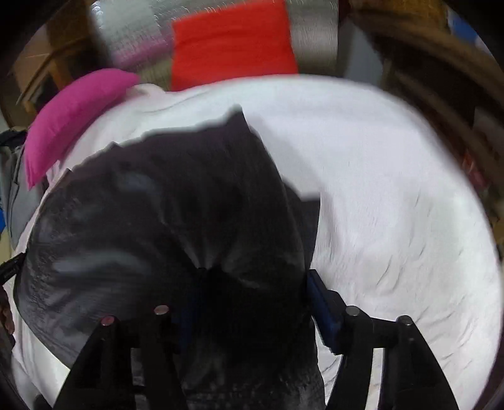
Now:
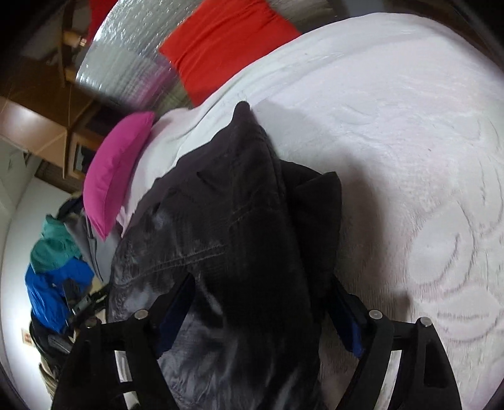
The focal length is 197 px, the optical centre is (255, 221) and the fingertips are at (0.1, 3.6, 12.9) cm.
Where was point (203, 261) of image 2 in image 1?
[194, 234]
